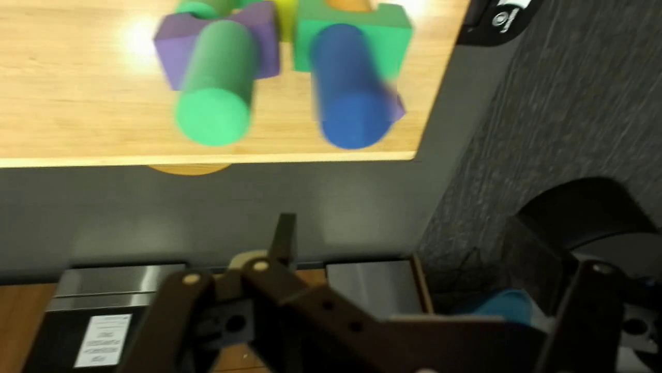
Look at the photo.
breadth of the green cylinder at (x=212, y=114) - 3.3cm.
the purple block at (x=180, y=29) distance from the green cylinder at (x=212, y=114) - 9.7cm.
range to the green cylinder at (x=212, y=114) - 18.0cm.
